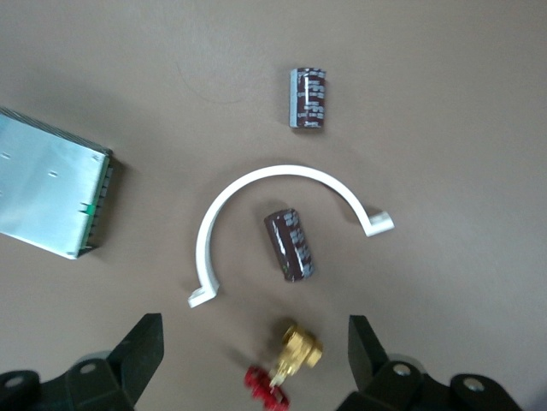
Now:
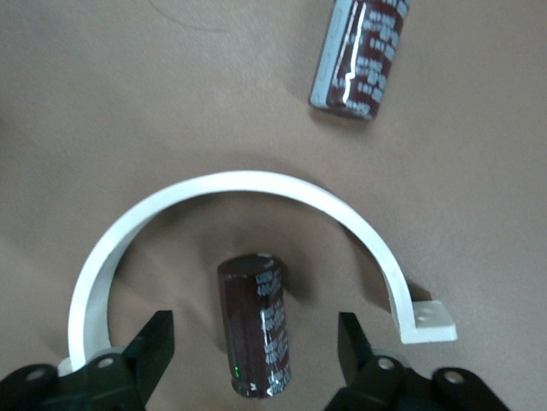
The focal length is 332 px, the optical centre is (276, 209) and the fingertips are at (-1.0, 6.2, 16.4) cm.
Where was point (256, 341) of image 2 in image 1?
[291, 249]
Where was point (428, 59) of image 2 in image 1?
[345, 89]
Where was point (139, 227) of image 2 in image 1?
[220, 208]
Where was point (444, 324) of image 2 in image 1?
[385, 220]
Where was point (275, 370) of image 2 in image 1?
[304, 263]
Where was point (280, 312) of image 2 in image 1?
[301, 235]
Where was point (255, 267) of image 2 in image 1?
[282, 212]
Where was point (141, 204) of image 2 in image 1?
[218, 196]
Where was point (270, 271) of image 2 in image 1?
[290, 212]
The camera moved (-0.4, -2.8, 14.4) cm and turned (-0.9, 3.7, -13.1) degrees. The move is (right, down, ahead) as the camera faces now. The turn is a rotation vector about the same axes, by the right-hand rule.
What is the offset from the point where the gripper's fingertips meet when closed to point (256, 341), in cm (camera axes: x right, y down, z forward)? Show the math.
Match in image 1: (291, 249)
Lens distortion: small
With the camera's turn undone = (291, 249) rotated by (0.9, -3.7, 13.1) degrees = (261, 244)
Parallax in y = 244 - 341 = -97 px
Pixels from centre = 244 - 209 = 35 px
Depth = (focal length · move down - pixels from centre · move ahead) / parallax = (332 · (-2.8) - 35 · 14.4) / (-97) = (-929.6 - 504) / (-97) = -1433.6 / (-97) = 14.8 cm
Right of the camera = (x - centre x) · depth / focal length = (256 - 276) · 14.8 / 332 = -0.9 cm
Down from the camera = (y - centre y) · depth / focal length = (341 - 209) · 14.8 / 332 = 5.9 cm
From the fingertips = (right, down, depth) - fingertips = (-0.9, 5.9, 14.8) - (-1.0, 6.2, 16.4) = (0.1, -0.3, -1.6) cm
Is that point where the fingertips would close? yes
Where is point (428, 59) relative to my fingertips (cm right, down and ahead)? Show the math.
Match in image 1: (345, 89)
Lens distortion: small
With the camera's turn undone = (345, 89) rotated by (0.9, -3.7, 13.1) degrees = (349, 101)
Parallax in x = 349 - 428 = -79 px
Pixels from centre = 349 - 276 = 73 px
Depth = (focal length · move right - pixels from centre · move ahead) / parallax = (332 · (-0.4) - 73 · 14.4) / (-79) = (-132.8 - 1051.2) / (-79) = -1184 / (-79) = 15.0 cm
Right of the camera = (x - centre x) · depth / focal length = (428 - 276) · 15.0 / 332 = 6.9 cm
Down from the camera = (y - centre y) · depth / focal length = (59 - 209) · 15.0 / 332 = -6.8 cm
From the fingertips = (right, down, depth) - fingertips = (6.9, -6.8, 15.0) - (-1.0, 6.2, 16.4) = (7.9, -13.0, -1.4) cm
Is that point where the fingertips would close? no
